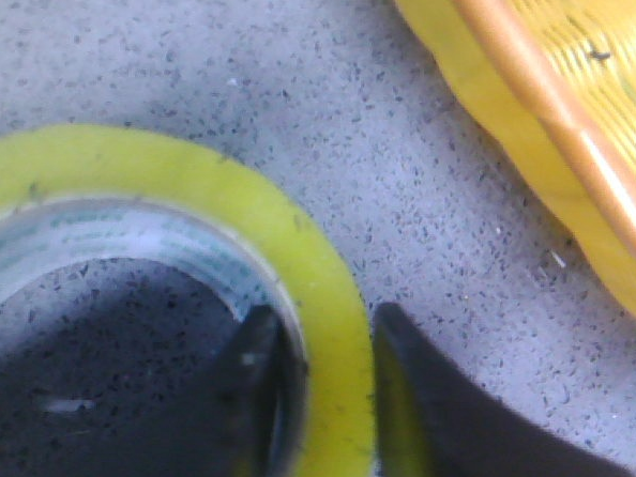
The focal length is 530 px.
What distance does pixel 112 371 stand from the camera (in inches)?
5.48

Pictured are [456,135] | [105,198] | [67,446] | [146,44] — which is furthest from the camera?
[456,135]

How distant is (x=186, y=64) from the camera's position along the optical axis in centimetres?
16.5

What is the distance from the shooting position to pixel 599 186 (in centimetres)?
13.0

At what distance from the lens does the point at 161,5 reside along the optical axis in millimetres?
167

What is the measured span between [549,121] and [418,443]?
9.1 cm

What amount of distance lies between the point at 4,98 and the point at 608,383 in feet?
0.687

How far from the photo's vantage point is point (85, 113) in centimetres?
15.2

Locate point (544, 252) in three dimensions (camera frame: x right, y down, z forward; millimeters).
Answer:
(81, 5, 189)

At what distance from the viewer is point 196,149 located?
0.108m

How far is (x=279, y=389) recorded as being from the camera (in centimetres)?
11.4

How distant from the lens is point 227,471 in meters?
0.058

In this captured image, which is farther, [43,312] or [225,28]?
[225,28]

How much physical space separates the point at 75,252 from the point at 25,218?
0.033 metres

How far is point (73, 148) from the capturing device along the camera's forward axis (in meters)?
0.099

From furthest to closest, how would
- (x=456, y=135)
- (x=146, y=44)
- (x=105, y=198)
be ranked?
(x=456, y=135), (x=146, y=44), (x=105, y=198)

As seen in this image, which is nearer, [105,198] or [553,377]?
[105,198]

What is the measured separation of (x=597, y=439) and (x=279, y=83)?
0.158 meters

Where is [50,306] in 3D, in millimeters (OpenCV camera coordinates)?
(-68, 17, 138)

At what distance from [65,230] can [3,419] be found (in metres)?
0.052

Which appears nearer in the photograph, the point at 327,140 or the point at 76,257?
the point at 76,257

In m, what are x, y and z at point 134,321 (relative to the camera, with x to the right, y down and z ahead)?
(-0.049, 0.022, 0.143)

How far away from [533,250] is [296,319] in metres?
0.115
